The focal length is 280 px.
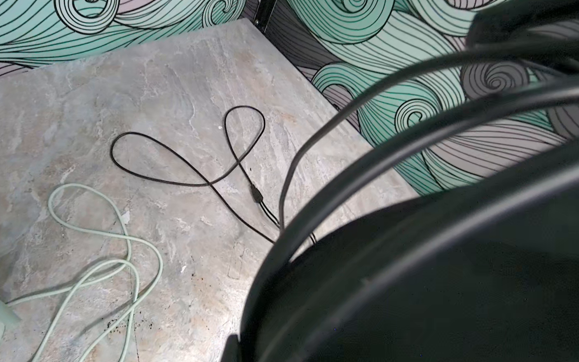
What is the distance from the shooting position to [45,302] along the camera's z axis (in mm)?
290

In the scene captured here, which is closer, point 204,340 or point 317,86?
point 204,340

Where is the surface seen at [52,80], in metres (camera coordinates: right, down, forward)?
(-0.413, -0.166, 0.430)

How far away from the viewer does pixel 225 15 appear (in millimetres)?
730

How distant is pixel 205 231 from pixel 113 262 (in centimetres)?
13.8

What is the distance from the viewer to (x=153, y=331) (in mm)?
331

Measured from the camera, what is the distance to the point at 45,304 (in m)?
0.290

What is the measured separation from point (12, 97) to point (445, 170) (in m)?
0.890

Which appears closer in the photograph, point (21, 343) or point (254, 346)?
point (254, 346)

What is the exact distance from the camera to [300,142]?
0.627 m

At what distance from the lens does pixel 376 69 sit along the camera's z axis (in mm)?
726

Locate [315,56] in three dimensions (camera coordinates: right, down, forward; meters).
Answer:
(0.065, -0.321, 0.799)

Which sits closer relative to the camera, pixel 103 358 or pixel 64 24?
pixel 103 358

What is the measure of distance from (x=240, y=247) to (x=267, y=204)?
0.317 feet

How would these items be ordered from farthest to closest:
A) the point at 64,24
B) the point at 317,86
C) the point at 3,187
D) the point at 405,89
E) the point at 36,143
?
the point at 317,86 → the point at 405,89 → the point at 64,24 → the point at 36,143 → the point at 3,187

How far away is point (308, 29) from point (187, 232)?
0.619 meters

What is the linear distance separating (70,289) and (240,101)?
45.1 centimetres

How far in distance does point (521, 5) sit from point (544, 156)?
87 mm

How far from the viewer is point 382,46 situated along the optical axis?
69.7cm

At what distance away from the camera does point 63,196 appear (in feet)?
1.161

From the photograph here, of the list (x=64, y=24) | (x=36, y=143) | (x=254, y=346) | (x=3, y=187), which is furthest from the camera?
(x=64, y=24)

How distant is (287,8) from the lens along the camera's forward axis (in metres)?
0.785

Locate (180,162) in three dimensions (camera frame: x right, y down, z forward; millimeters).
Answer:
(-194, -30, 468)
